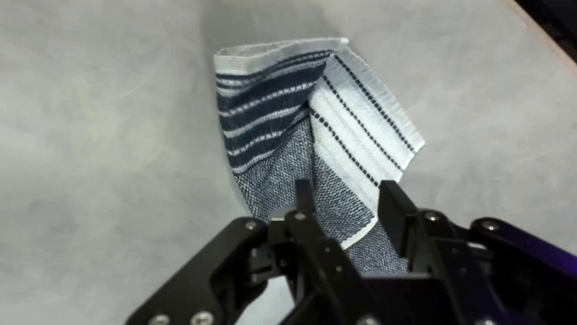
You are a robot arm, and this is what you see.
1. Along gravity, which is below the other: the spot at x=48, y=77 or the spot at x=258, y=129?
It's the spot at x=48, y=77.
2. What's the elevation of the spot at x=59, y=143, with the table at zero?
It's 0.0cm up.
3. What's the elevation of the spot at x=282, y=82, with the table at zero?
Its height is 4.1cm.
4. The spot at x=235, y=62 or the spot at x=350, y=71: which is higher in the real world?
It's the spot at x=235, y=62.
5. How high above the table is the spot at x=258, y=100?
It's 4.1cm up.
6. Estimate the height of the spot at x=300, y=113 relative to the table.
It's 2.3cm up.
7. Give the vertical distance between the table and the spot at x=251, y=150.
It's 3.3cm up.
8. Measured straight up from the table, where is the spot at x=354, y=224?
Its height is 3.8cm.
